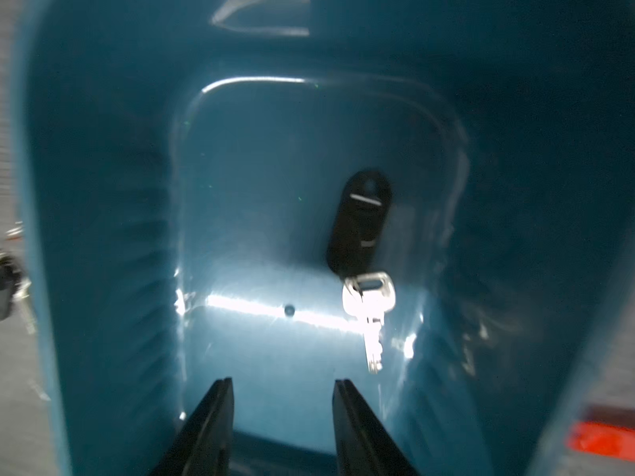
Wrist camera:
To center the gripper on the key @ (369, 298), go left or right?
Right
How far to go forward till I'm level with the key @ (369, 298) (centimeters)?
4.5 cm
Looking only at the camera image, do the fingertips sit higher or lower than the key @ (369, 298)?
Lower
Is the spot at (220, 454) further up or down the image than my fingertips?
Down
